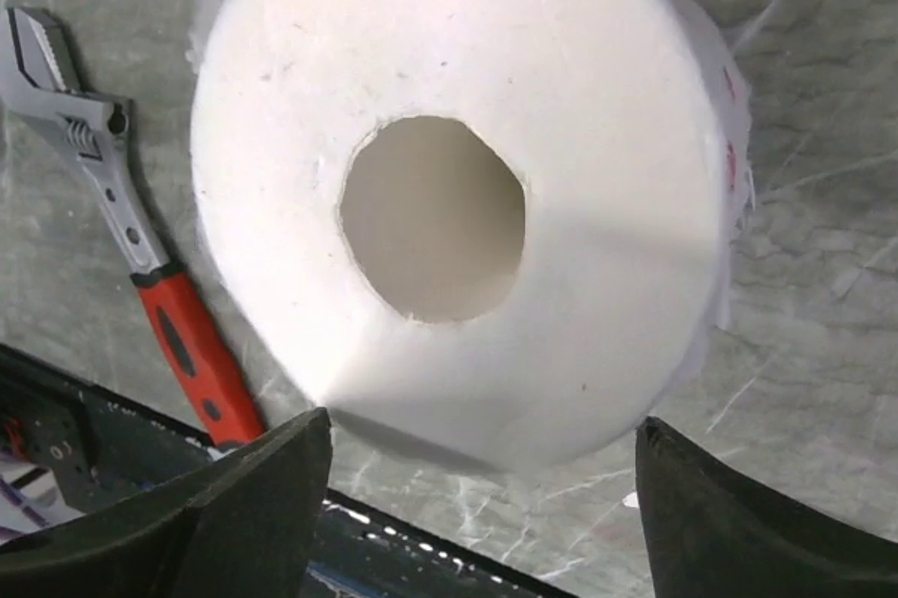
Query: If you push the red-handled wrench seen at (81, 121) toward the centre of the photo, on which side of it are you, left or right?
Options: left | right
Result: left
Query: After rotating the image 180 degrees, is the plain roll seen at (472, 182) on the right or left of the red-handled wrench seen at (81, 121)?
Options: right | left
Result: left
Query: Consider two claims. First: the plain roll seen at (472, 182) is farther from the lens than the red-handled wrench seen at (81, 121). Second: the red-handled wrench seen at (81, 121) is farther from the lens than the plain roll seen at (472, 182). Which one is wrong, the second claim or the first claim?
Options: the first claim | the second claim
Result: the first claim
